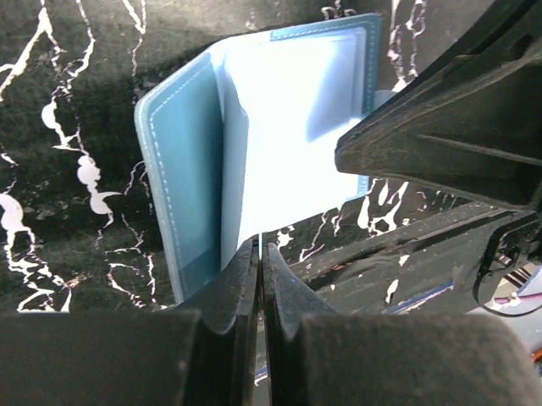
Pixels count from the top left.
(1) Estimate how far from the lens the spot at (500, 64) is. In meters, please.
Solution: 0.114 m
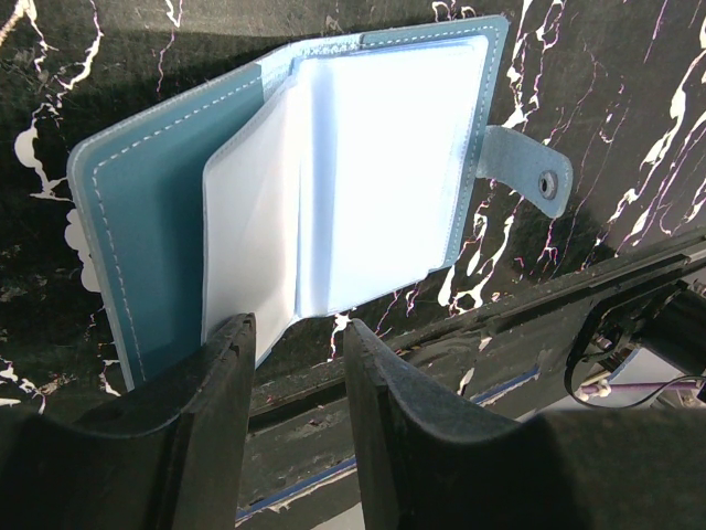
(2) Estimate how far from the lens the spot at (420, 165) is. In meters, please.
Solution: 0.175 m
